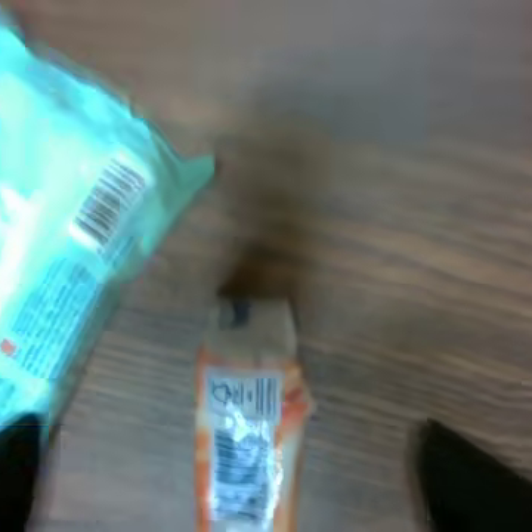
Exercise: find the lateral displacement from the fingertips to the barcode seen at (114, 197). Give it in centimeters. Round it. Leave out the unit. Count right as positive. -4
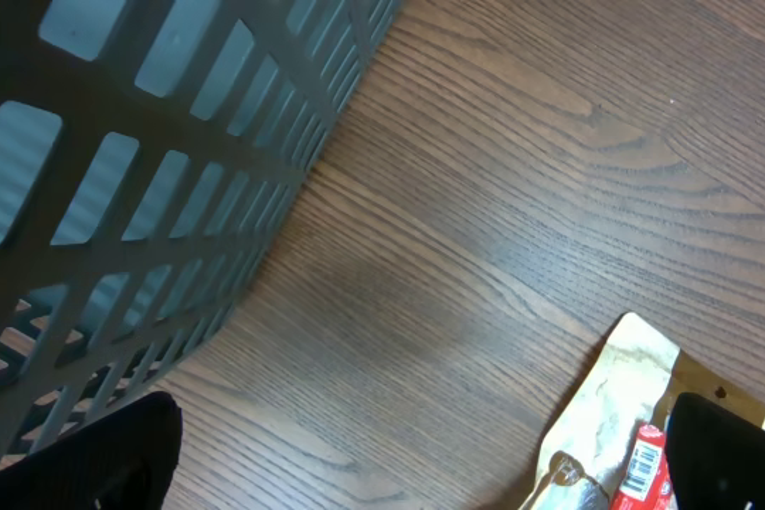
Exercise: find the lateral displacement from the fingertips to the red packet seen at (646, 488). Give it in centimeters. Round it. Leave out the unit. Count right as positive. 14
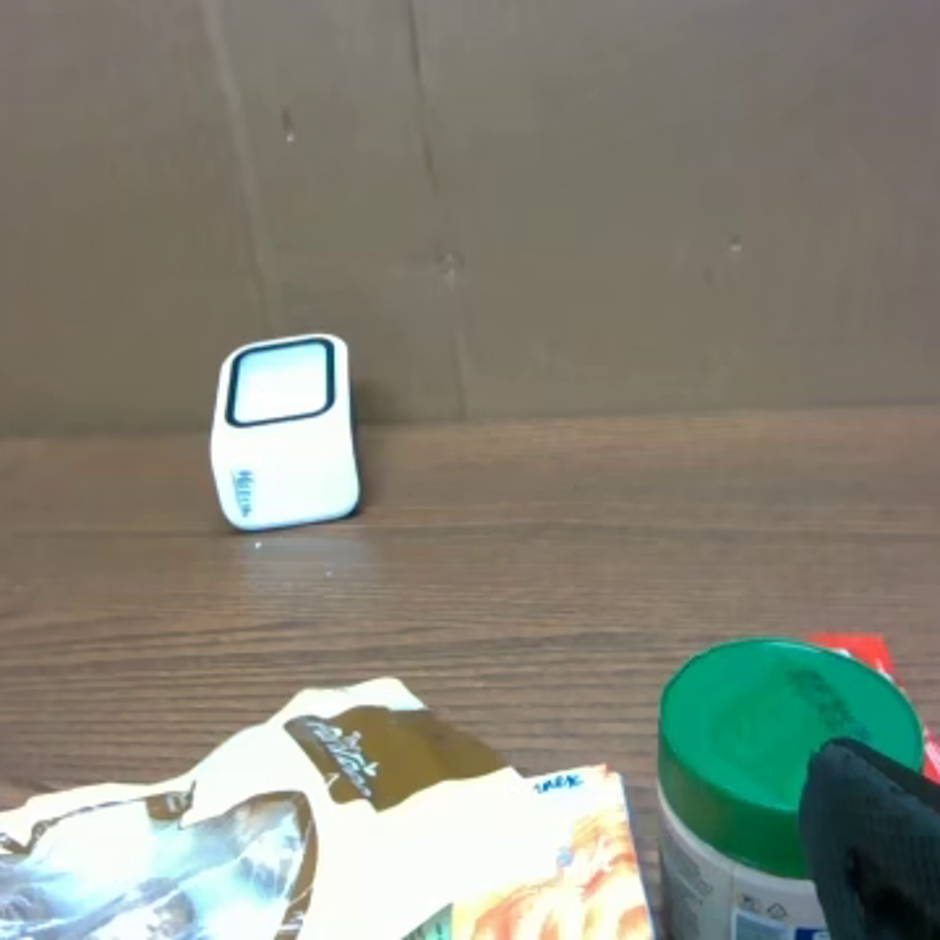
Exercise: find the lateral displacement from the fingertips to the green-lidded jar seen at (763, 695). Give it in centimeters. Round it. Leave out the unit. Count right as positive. 10
